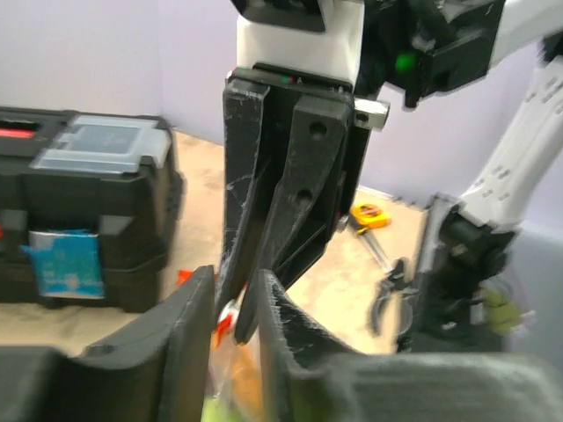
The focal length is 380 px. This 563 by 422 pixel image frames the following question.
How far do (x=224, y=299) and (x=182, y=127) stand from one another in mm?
919

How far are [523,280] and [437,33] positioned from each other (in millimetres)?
553

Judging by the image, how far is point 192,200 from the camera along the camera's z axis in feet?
2.348

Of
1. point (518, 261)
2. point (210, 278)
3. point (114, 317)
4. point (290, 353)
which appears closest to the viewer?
point (290, 353)

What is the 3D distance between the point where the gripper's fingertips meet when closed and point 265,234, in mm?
40

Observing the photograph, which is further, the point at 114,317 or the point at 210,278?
the point at 114,317

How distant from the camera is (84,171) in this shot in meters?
0.375

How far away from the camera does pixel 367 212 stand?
0.732 m

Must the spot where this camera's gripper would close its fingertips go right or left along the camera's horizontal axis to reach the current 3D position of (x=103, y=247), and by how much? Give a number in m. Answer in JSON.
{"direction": "left", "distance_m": 0.171}

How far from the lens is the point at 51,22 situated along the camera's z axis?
65.6 centimetres

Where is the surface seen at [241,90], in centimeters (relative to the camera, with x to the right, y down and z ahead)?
(-1.8, -5.4, 17.0)

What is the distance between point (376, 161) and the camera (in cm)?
86.0

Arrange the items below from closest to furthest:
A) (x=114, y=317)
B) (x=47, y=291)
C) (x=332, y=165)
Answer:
1. (x=332, y=165)
2. (x=47, y=291)
3. (x=114, y=317)

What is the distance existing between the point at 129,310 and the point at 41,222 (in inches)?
6.39

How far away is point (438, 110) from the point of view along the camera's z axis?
0.759 m

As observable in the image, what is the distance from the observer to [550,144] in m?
0.436

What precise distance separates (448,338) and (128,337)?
53.0 centimetres

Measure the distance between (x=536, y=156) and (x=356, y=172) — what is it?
344 mm

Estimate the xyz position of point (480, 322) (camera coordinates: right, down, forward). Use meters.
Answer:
(0.280, 0.157, 0.553)

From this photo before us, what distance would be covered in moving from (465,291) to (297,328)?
55.0cm

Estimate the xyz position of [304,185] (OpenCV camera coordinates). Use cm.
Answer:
(1.0, -1.1, 17.4)

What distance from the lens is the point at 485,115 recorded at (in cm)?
73.2

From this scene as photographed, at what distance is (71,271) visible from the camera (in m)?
0.396

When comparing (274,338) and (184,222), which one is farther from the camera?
(184,222)

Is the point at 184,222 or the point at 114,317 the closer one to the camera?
the point at 114,317

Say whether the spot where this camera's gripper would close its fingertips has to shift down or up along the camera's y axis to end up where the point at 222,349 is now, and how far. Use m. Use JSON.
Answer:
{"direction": "down", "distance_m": 0.045}

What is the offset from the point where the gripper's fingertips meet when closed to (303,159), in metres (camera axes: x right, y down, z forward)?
(0.027, -0.048, 0.023)
